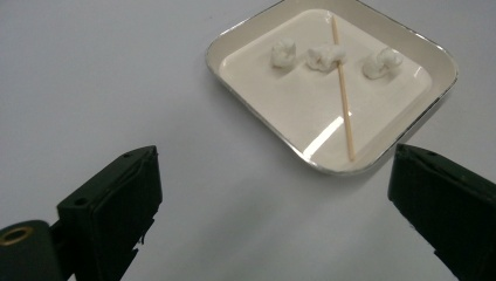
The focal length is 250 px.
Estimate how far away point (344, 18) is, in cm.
23.9
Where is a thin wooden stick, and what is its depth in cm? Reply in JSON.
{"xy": [335, 26], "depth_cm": 23.5}
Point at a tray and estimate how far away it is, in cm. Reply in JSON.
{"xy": [290, 96], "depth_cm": 19.6}
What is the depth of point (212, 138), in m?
0.18
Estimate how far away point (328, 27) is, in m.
0.23
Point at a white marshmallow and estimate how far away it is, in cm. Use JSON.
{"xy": [283, 57], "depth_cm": 19.5}
